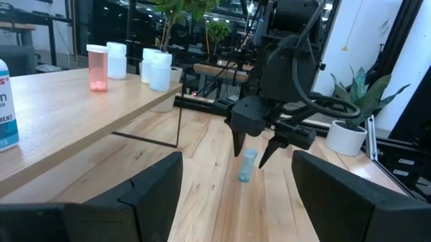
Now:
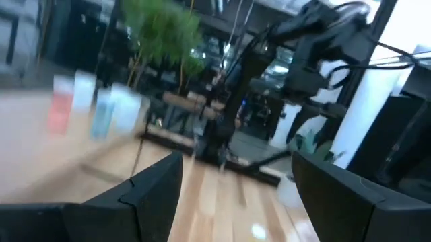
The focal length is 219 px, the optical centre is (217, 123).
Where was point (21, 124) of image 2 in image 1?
[65, 92]
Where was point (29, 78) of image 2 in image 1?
hidden
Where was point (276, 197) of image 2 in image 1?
[327, 146]
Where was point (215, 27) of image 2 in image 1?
out of view
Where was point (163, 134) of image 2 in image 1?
[200, 100]
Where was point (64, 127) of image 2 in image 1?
[104, 91]
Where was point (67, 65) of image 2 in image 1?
hidden
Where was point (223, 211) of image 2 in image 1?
[272, 163]
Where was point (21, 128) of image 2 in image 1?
[66, 94]
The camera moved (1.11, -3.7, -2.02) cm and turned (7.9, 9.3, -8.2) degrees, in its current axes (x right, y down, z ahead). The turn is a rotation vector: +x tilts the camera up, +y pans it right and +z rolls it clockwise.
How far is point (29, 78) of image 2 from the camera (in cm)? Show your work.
Same point in image 1: hidden, so can't triangulate
Estimated depth ≈ 325.2 cm
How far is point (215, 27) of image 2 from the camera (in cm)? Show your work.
Same point in image 1: out of view, so can't triangulate
Estimated depth ≈ 374.4 cm
